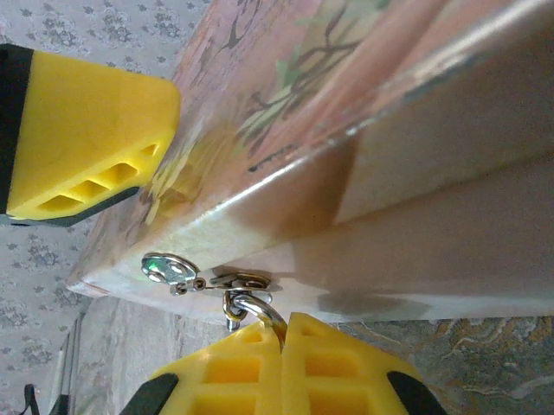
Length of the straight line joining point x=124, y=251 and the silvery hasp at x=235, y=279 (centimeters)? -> 3.3 cm or so.
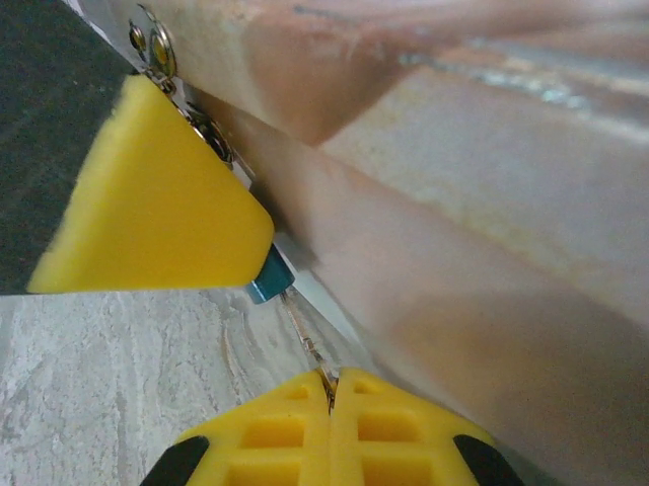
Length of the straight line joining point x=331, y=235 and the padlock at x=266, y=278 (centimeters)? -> 2.0 cm or so.
